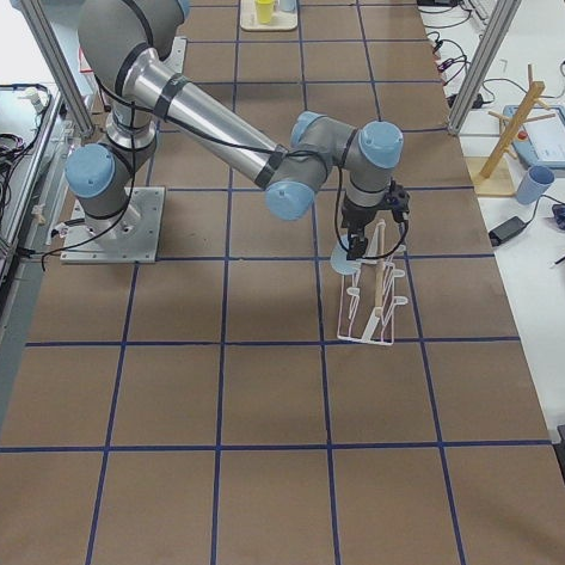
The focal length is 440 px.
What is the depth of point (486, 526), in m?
0.866
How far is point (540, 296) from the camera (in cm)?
119.8
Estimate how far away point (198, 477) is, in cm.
91.4
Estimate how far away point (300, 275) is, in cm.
115.2
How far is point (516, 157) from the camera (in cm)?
143.7
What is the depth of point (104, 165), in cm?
102.5
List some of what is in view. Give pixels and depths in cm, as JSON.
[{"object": "wooden mug tree stand", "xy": [495, 173], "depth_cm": 140.0}, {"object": "blue cup on desk", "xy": [538, 178], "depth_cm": 130.1}, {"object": "black power adapter", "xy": [515, 225], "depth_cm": 129.8}, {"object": "aluminium frame post", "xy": [484, 65], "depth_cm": 119.8}]
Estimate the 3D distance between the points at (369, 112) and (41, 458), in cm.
133.8
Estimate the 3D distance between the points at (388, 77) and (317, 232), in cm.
72.8
